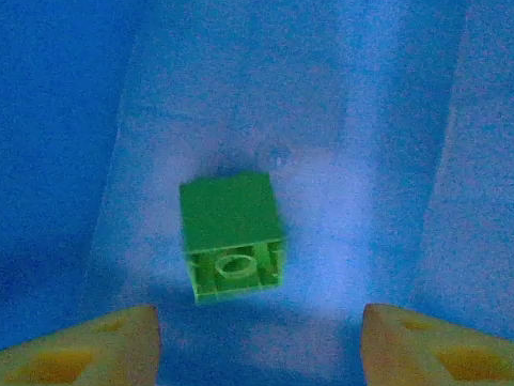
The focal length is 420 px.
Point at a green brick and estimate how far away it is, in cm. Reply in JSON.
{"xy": [234, 237], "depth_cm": 12.8}
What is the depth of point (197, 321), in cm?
15.8
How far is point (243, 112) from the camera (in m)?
0.16
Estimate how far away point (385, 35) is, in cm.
16.5
